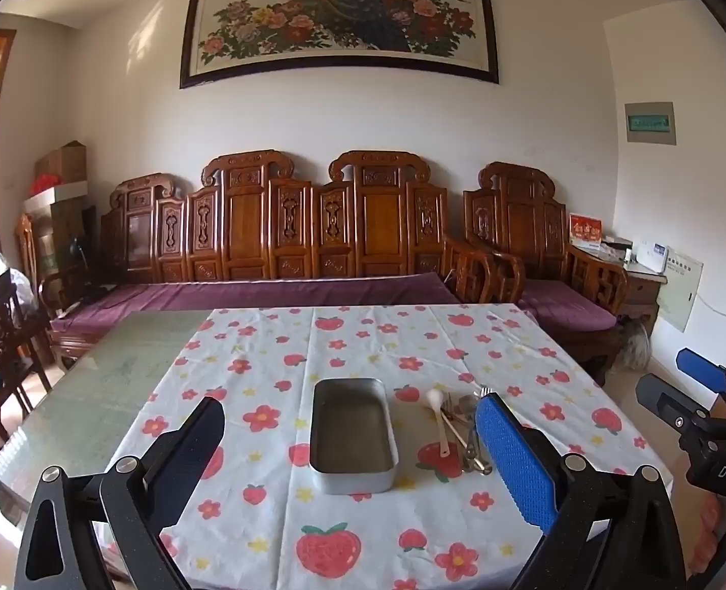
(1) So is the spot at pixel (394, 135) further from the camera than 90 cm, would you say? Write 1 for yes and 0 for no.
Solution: 1
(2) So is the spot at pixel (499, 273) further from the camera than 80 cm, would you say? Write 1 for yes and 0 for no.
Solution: 1
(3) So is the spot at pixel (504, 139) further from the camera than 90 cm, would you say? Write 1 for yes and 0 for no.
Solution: 1
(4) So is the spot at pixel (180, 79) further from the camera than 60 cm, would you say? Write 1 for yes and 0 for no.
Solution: 1
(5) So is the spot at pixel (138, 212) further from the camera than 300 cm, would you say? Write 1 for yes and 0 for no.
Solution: 0
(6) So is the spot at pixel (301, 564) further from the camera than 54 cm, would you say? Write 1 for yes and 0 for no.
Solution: 0
